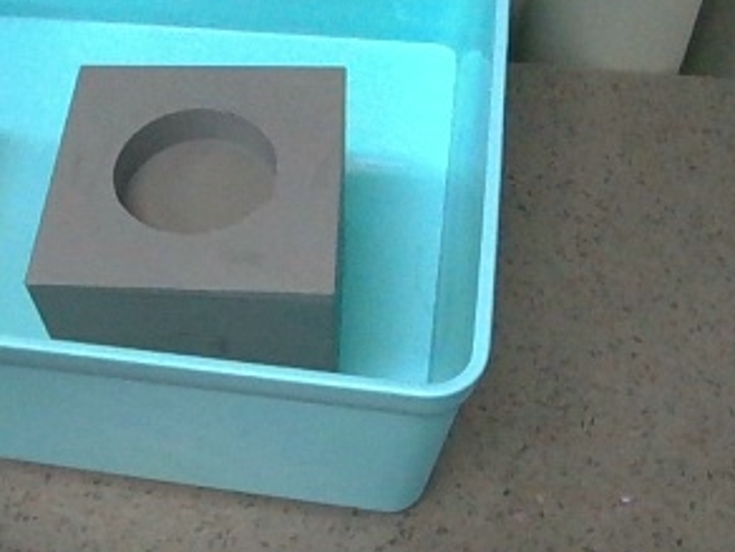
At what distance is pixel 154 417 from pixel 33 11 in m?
0.258

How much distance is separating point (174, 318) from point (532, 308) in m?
0.144

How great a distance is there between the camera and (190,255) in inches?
11.23

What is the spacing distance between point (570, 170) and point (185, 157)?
167 mm

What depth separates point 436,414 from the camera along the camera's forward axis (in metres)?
0.253

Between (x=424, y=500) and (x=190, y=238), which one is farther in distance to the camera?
(x=424, y=500)

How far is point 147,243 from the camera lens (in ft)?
0.943

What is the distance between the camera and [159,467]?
0.313 m

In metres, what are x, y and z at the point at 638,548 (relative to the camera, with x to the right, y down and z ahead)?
(0.084, 0.086, 0.323)

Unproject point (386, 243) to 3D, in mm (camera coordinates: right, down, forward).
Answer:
(6, -12, 389)

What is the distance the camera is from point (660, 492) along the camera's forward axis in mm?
334

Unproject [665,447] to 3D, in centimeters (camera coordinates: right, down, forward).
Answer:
(9.8, 5.7, 34.4)

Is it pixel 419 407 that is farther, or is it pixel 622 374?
pixel 622 374

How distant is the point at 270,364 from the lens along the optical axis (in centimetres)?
30.6

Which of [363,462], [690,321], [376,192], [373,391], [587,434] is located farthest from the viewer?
[376,192]

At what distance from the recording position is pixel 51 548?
31.5cm

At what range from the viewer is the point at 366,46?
45.0 cm

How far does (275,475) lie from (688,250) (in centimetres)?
18.5

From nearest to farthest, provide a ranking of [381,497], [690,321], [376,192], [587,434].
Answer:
[381,497]
[587,434]
[690,321]
[376,192]

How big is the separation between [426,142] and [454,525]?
0.165 meters

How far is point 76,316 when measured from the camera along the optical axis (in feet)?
0.952

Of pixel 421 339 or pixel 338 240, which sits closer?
pixel 338 240

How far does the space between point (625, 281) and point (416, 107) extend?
0.376 ft
